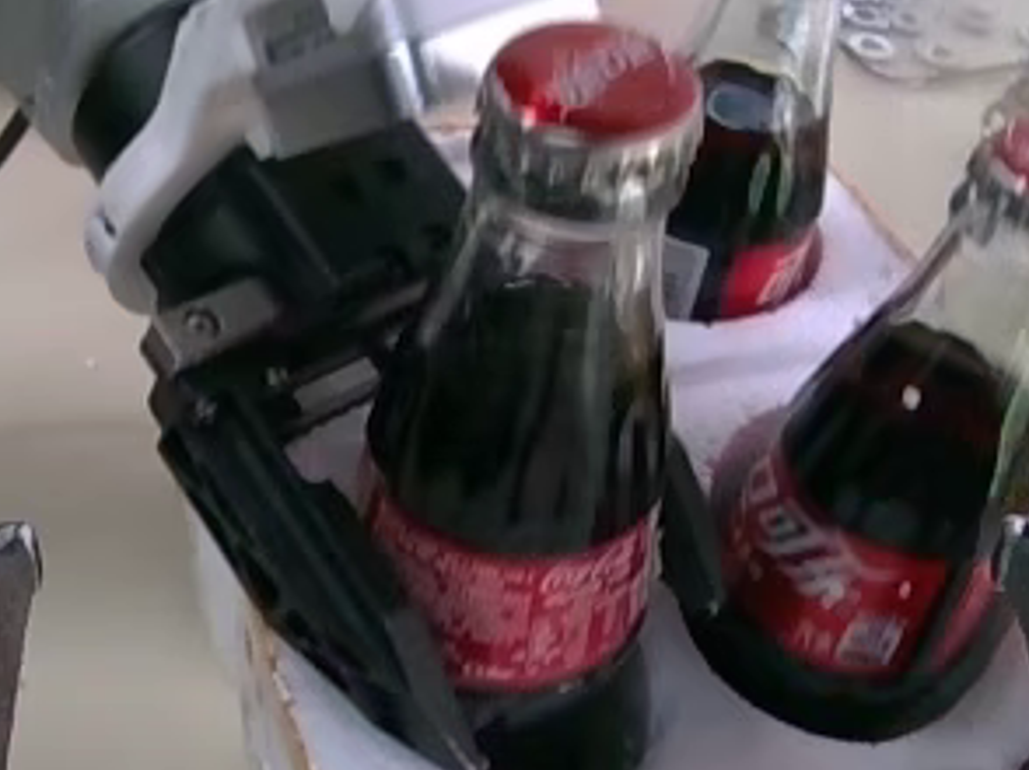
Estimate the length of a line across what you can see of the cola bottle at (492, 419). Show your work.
Real size ≈ 4.7 cm
Edges: (373, 410), (666, 433)
Apparent size = √((666 − 373)² + (433 − 410)²) = 294 px
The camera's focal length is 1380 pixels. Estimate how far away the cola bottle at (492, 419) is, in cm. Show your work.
Distance = focal length × real size / apparent size = 1380 × 4.7 / 294 = 22.1 cm
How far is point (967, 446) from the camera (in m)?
0.237
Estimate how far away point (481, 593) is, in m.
0.227
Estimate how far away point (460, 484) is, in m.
0.218
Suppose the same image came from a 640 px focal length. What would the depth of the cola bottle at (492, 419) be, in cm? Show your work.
Distance = focal length × real size / apparent size = 640 × 4.7 / 294 = 10.2 cm
